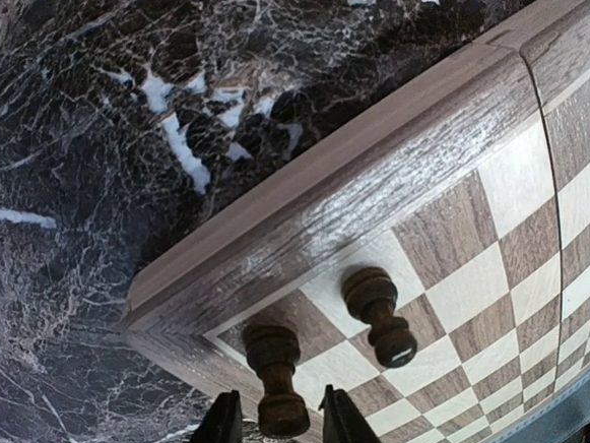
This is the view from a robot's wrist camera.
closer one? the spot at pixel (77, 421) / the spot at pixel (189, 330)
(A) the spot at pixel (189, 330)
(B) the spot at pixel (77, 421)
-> (A)
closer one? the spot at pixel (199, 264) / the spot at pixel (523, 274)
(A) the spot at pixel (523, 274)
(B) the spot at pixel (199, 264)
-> (B)
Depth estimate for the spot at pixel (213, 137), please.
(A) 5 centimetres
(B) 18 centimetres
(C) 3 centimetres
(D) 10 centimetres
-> (D)
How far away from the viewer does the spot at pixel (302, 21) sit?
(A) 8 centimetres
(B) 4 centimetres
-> (A)
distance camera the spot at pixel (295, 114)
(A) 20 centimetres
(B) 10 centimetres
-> (B)
